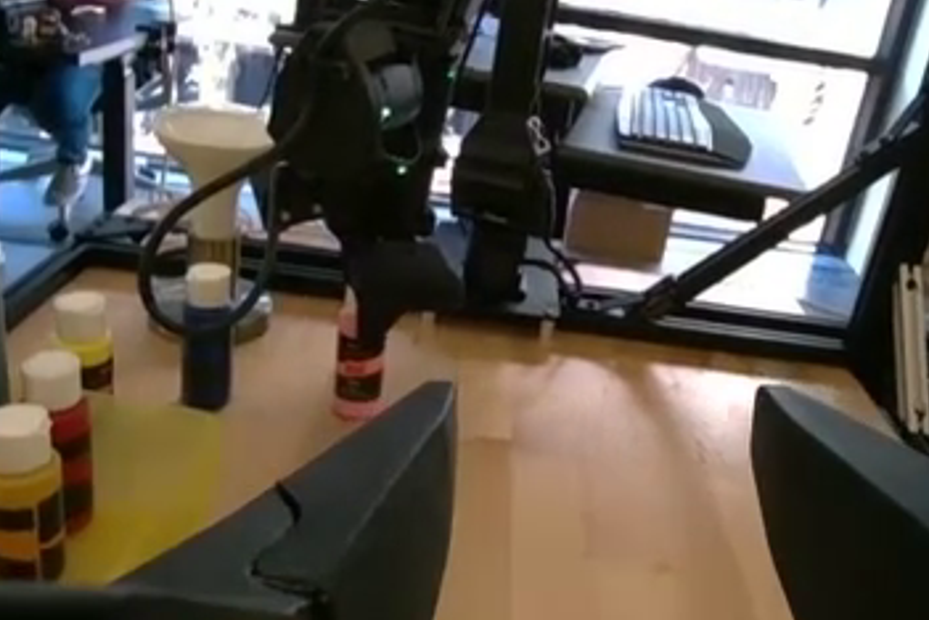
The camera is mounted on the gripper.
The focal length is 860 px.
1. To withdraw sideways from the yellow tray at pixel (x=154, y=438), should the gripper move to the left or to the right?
right
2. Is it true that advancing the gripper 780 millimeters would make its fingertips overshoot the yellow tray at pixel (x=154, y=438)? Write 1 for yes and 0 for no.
1
